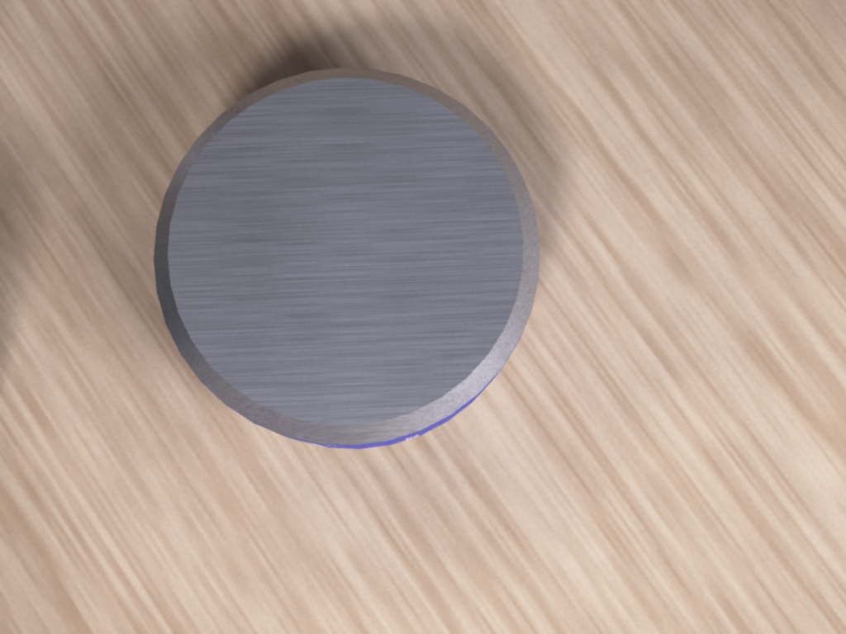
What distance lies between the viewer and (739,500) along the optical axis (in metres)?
0.252

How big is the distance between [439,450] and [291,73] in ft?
0.340

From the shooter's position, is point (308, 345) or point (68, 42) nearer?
point (308, 345)

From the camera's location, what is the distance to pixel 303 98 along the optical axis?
0.231 meters

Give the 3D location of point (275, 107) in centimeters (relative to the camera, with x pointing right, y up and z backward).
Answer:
(-3.3, 4.6, -23.0)

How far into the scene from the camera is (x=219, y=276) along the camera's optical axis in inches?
8.83

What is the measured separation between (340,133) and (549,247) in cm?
6.4

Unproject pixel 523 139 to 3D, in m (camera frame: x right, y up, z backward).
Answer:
(0.026, 0.045, -0.266)

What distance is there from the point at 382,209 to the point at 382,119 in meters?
0.020

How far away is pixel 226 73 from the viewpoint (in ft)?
0.880

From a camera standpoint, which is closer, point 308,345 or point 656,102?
point 308,345

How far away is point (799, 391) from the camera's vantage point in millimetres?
257

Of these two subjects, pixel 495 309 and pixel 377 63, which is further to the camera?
pixel 377 63

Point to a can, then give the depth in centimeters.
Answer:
[347, 257], 22.5 centimeters

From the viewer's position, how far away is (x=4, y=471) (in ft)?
0.828

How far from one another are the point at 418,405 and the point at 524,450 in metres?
0.044

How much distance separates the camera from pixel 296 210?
227 mm

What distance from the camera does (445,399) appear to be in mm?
222
